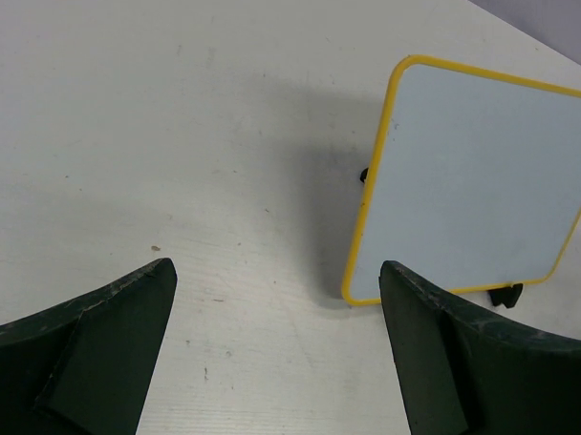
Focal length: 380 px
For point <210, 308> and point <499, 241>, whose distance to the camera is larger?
Point <499, 241> sits farther back.
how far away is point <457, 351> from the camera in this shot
It's 0.081m away.
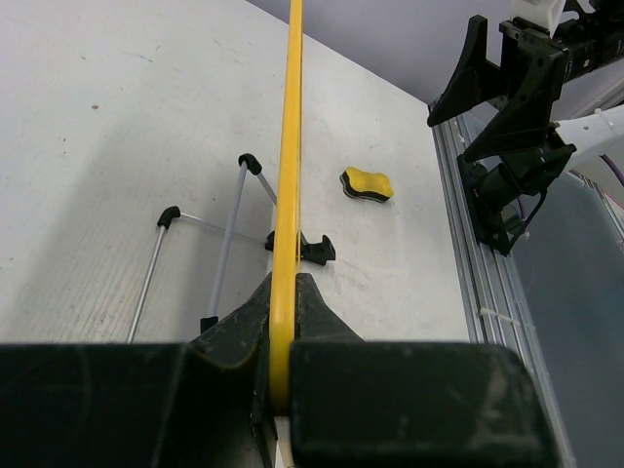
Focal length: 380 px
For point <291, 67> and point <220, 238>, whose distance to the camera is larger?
Point <220, 238> sits farther back.
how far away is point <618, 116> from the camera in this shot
It's 0.541m away.
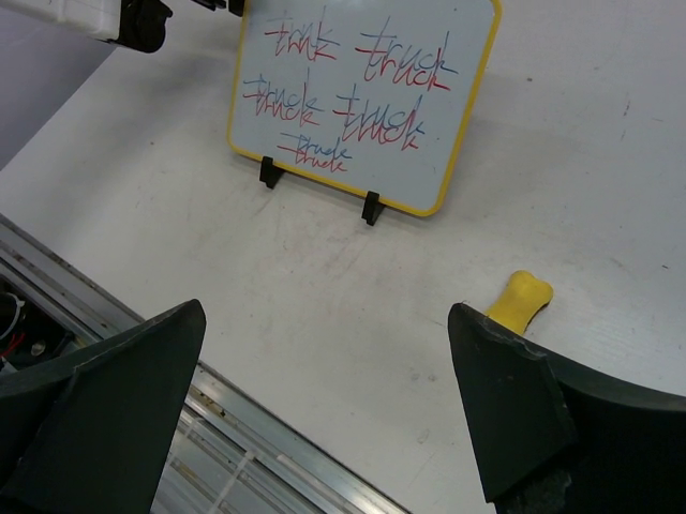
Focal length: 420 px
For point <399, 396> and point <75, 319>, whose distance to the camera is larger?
Point <75, 319> sits farther back.
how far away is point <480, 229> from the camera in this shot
It's 0.440m away.
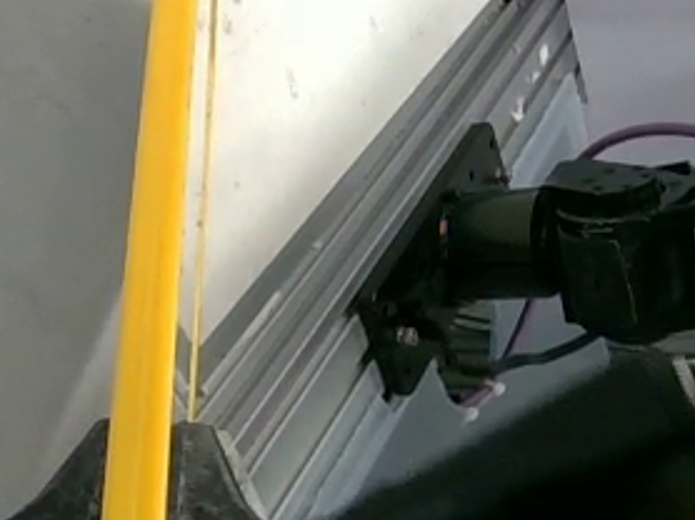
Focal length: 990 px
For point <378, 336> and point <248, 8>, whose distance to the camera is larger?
Point <378, 336> sits farther back.
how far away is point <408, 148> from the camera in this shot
It's 0.572m away.
